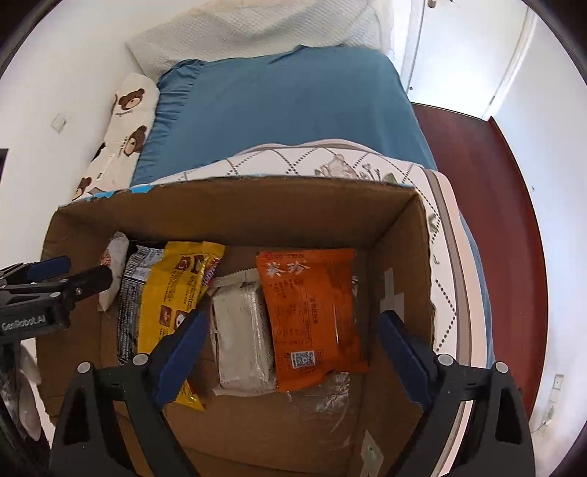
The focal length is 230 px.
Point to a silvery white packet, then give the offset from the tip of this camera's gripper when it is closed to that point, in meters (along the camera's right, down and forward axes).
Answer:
[240,338], offset (-0.043, 0.037, 0.044)

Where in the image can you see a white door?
(459,55)

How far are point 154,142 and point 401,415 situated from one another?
3.749ft

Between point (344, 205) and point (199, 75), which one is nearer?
point (344, 205)

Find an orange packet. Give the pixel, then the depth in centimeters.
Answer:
[312,316], 16.7 centimeters

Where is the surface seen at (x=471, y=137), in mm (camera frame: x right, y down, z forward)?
(1315, -810, 1110)

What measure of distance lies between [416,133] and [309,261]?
77.7cm

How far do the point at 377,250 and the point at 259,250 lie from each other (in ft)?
0.342

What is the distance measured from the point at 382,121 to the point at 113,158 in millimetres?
1158

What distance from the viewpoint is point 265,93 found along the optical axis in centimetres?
78.0

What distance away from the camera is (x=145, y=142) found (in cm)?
80.9

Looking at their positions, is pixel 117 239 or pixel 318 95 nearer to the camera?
pixel 117 239

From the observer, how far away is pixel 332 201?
0.126 m

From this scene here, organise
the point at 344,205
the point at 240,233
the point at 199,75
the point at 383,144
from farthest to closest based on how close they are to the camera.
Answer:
the point at 199,75
the point at 383,144
the point at 240,233
the point at 344,205

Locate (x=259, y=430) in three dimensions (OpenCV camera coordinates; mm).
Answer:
(-32, 182, 172)

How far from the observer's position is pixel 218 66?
89.2 centimetres

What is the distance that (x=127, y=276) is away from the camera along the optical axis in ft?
0.612

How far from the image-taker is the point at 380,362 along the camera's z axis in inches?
5.75

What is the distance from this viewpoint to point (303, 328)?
16.5cm

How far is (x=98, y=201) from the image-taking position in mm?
128
